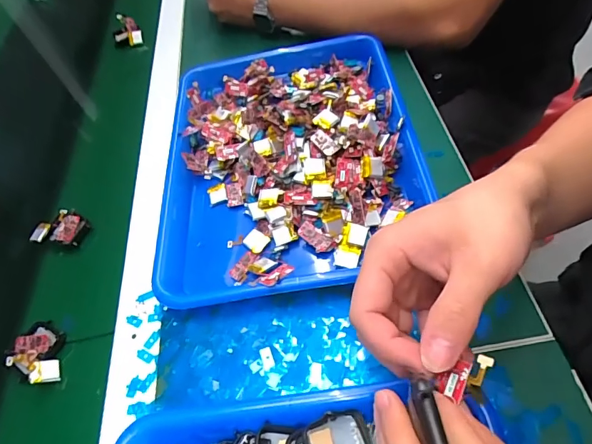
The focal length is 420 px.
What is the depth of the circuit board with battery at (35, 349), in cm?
35.9
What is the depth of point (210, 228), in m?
0.407
